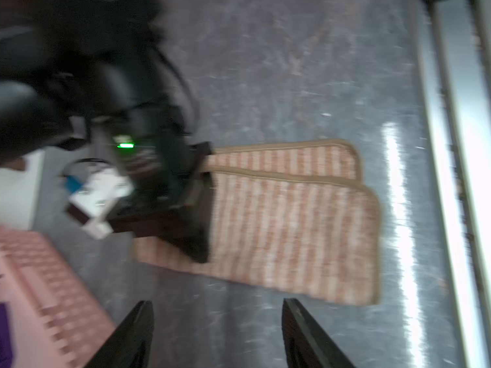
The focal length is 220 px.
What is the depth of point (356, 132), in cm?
21.1
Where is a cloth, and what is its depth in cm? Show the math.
Location: (290, 222)
Edge pixels: (253, 285), (281, 143)
Size in the image = √((281 − 253)² + (285 − 143)²) = 145 px
True size ≈ 13.9 cm
Distance from the camera = focal length × true size / size in the image = 220 × 13.9 / 145 = 21.1 cm
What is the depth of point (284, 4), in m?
0.27
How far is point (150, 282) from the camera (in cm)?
25.4
